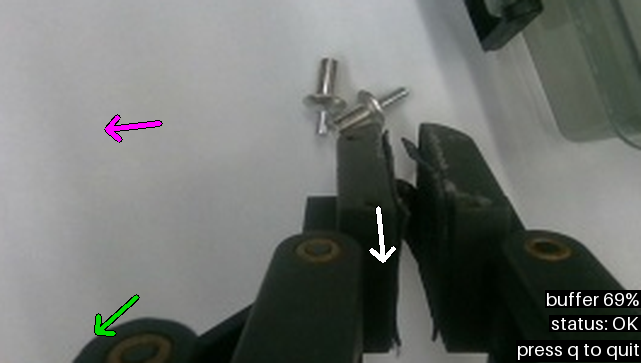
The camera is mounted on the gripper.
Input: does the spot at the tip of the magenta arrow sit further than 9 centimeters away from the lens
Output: Yes.
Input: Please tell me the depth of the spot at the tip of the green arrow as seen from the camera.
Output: About 12.4 centimeters.
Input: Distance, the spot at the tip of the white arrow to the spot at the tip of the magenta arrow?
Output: About 7.7 centimeters.
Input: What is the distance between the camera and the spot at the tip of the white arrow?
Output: About 7.9 centimeters.
